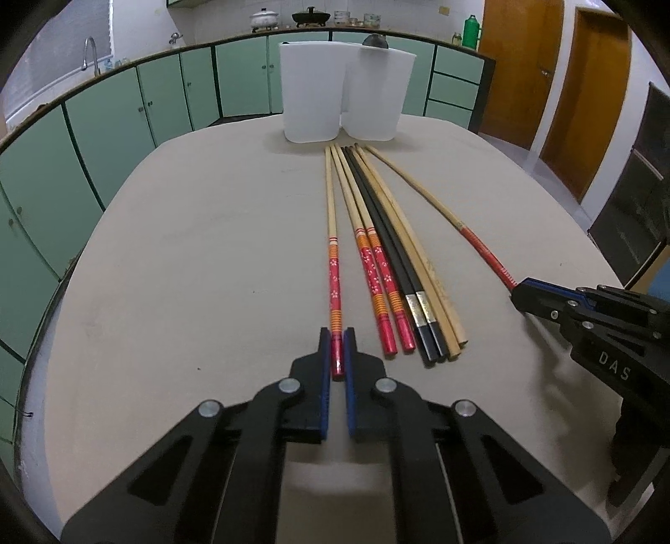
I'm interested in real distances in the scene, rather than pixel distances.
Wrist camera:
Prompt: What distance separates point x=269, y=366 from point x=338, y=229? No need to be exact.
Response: 10 cm

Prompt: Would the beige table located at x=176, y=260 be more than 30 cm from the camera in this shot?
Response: no

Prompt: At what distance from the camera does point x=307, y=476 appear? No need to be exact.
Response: 8 cm

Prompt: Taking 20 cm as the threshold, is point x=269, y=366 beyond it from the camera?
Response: no

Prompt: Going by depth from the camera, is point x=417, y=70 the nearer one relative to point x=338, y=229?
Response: no

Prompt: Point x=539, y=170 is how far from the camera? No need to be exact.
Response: 164 cm

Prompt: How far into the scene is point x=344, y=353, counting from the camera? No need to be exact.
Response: 12 cm

